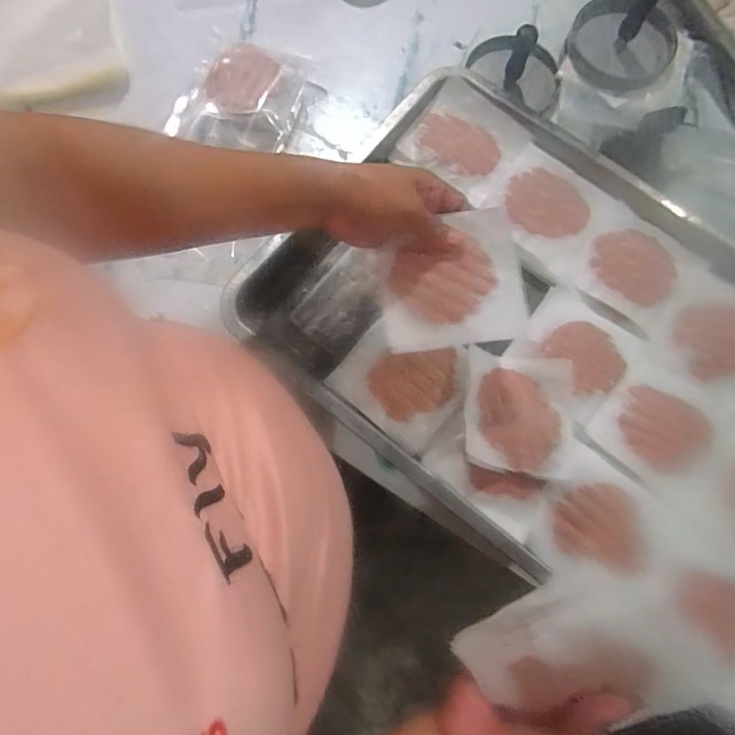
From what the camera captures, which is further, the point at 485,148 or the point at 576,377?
the point at 485,148

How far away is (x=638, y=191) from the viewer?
53.5 centimetres

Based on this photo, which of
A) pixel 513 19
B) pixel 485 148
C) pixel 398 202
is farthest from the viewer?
pixel 513 19

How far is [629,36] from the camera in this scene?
57.1 centimetres

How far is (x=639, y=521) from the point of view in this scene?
1.443ft

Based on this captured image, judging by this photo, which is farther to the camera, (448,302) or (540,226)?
(540,226)

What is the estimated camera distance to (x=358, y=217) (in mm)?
385

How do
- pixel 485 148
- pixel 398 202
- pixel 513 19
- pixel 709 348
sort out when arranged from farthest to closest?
pixel 513 19
pixel 485 148
pixel 709 348
pixel 398 202

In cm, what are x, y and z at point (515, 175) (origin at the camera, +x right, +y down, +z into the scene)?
(15.9, -20.6, 53.6)

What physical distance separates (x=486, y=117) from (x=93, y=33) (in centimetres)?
48.2

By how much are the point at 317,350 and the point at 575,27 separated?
495 mm

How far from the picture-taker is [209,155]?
0.335 metres

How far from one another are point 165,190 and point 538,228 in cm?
36.2

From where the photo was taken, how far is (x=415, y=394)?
1.541ft

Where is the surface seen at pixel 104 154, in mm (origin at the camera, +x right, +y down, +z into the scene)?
(-160, -129, 303)

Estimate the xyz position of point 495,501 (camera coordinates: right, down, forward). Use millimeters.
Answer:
(115, 120, 447)

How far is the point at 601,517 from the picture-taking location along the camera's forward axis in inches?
17.33

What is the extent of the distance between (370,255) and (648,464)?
1.113 feet

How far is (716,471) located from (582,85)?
1.458ft

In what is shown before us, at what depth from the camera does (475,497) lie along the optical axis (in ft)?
1.465

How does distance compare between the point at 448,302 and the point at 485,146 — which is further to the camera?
the point at 485,146

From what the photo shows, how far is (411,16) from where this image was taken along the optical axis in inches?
24.26

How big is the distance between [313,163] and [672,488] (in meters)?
0.421
